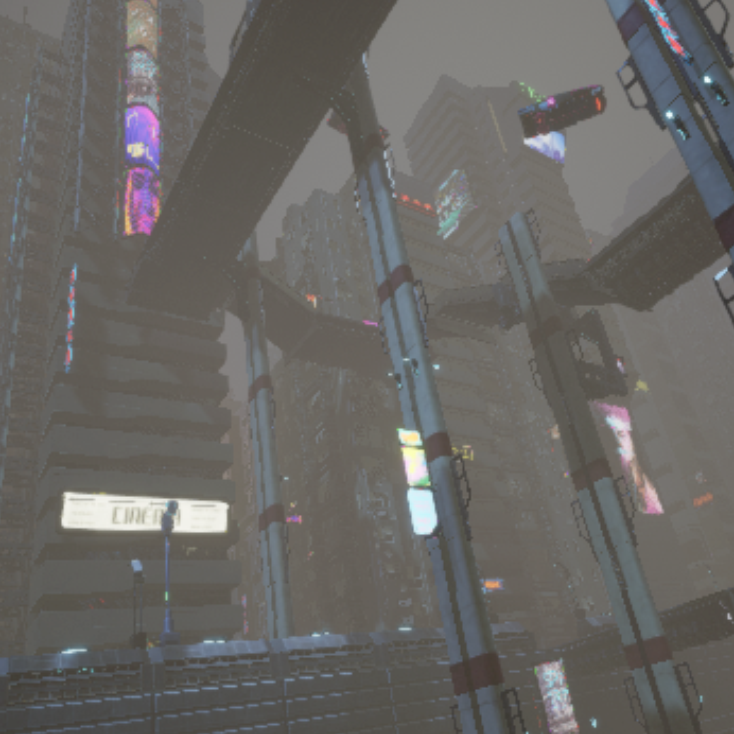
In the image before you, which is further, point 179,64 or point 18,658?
point 179,64

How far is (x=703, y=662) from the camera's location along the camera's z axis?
48839 mm

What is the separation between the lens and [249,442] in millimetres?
74686

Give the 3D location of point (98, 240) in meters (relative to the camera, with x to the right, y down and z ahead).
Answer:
(-20.23, -9.37, 55.27)

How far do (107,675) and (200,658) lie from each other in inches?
160

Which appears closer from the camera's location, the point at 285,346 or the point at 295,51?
the point at 295,51

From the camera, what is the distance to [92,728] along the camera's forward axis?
27.4 meters

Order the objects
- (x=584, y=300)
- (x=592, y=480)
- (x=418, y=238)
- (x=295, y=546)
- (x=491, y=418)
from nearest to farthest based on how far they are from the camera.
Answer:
(x=592, y=480), (x=584, y=300), (x=295, y=546), (x=491, y=418), (x=418, y=238)

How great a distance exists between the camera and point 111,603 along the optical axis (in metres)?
42.7

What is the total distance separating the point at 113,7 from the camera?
71259 millimetres

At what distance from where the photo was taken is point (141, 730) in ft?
92.4

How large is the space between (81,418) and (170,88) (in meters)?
33.8

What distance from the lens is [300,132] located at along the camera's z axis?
137ft

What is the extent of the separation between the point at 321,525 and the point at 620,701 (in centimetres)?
2749

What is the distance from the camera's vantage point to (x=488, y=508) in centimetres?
5975

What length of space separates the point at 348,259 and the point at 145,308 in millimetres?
22342

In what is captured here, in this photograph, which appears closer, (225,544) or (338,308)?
(225,544)

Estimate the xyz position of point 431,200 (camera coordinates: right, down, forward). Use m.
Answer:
(7.95, -19.10, 80.68)

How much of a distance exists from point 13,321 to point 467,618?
42.5 m

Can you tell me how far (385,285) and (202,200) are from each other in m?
17.6

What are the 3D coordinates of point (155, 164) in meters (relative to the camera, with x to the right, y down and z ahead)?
(-17.58, -16.92, 61.46)

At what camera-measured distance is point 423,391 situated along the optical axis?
29.4 m

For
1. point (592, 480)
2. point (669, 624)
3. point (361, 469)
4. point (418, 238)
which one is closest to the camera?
point (592, 480)
